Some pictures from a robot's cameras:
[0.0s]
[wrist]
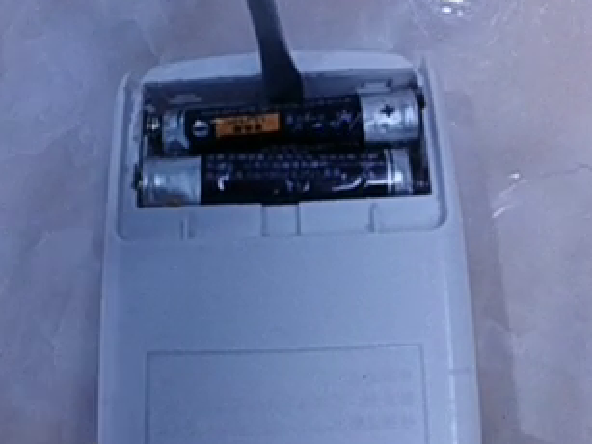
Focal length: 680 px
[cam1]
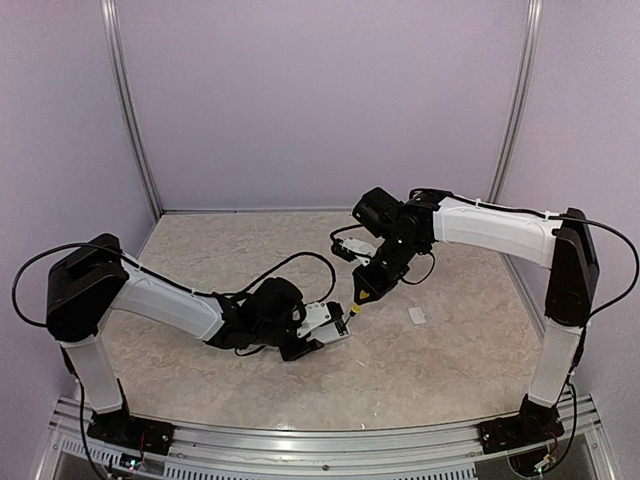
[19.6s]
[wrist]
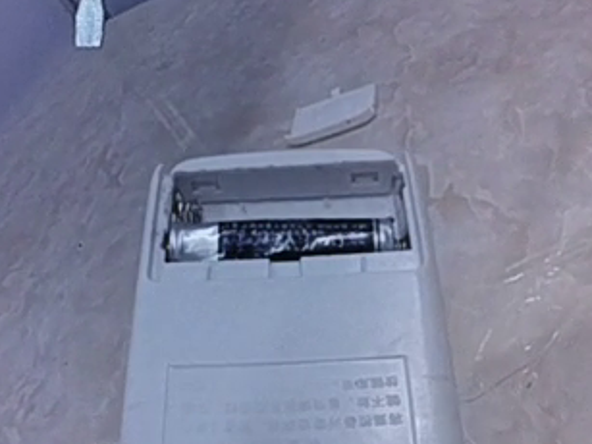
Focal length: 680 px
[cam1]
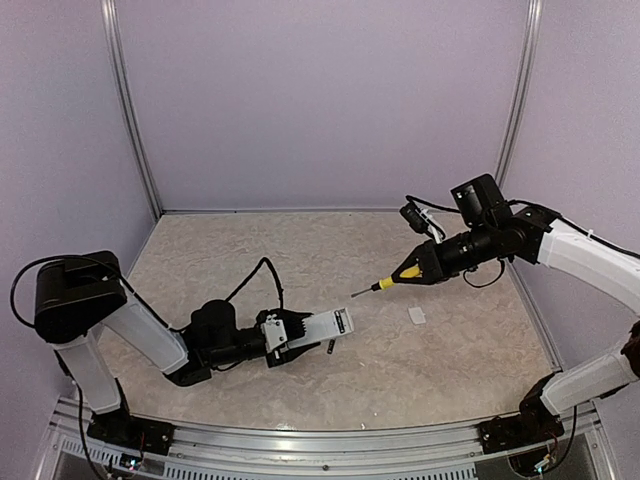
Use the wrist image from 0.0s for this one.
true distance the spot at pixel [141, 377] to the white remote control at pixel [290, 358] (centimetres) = 2.1
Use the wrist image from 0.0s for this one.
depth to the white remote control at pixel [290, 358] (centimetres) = 9.2
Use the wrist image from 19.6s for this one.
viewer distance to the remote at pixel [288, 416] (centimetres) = 10.1
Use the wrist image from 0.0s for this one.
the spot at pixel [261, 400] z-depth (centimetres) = 9.0
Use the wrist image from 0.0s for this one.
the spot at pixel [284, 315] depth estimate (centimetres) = 9.4
